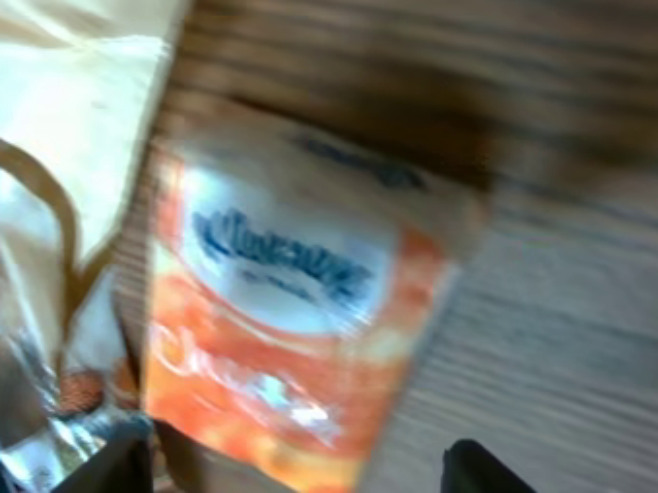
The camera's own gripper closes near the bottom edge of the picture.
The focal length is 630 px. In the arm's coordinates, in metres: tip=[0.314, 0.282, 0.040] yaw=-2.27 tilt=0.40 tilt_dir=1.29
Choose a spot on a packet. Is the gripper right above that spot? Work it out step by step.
Packet: pixel (315, 237)
Spot straight below the gripper: (342, 379)
Error right in the image: about -0.006 m
Error up in the image: about 0.028 m
Image right, in the arm's axes = (cos(yaw), sin(yaw)) = (cos(-2.27), sin(-2.27)) = (-0.644, -0.765)
Image up, in the arm's axes = (-sin(yaw), cos(yaw)) = (0.765, -0.644)
Move = error right * image right + error up * image up = -0.006 * (-0.644, -0.765) + 0.028 * (0.765, -0.644) = (0.025, -0.013) m
Goal = tip + move = (0.314, 0.282) + (0.025, -0.013) = (0.339, 0.269) m
Distance to move = sqrt(0.025^2 + (-0.013)^2) = 0.028 m
Lined up (within 0.02 m)? 0.028 >= 0.02, so no
